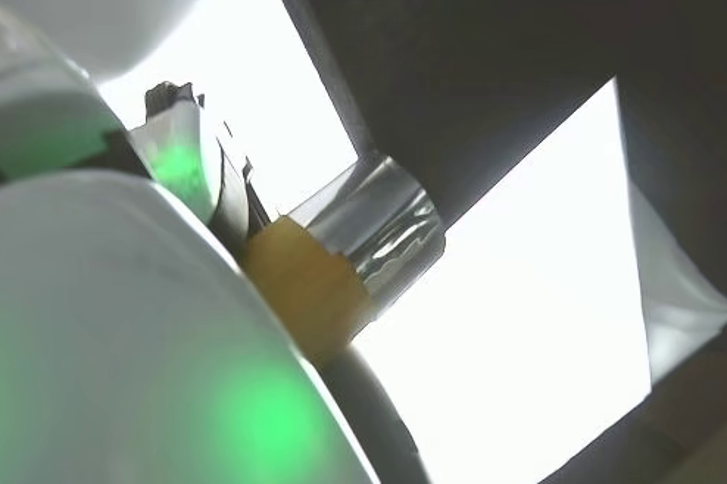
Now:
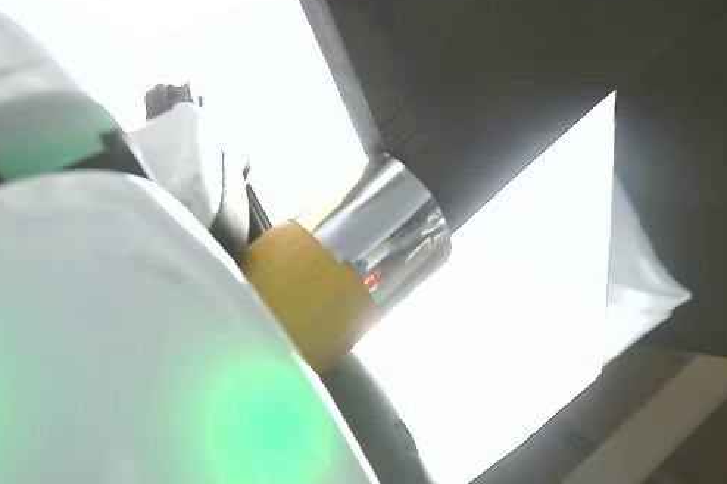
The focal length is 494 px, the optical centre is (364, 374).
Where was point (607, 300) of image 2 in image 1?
[644, 317]
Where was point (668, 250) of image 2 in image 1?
[711, 265]
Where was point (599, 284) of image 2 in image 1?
[631, 306]
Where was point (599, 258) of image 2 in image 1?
[626, 280]
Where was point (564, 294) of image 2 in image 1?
[590, 319]
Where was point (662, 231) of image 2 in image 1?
[701, 246]
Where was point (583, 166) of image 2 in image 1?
[592, 197]
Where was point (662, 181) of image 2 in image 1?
[691, 198]
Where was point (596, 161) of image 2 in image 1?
[606, 189]
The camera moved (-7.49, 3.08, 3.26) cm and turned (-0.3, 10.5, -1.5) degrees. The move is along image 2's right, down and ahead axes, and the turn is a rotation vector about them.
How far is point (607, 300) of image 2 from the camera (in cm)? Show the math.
Match in image 1: (644, 317)
Lens distortion: small
Without the rotation = (644, 317) rotated by (0.3, -10.5, 1.5) degrees = (536, 325)
Disparity in x = 536 − 607 = -71 px
Pixels from centre = 536 − 364 = 172 px
Depth = (focal length × move right − pixels from centre × move ahead) / disparity = (494 × (-7.49) − 172 × 3.26) / (-71) = (-3700.06 − 560.72) / (-71) = -4260.78 / (-71) = 60.0 cm
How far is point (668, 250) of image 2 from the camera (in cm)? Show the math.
Match in image 1: (711, 265)
Lens distortion: too large to triangulate
Depth by eye ≈ 59.5 cm
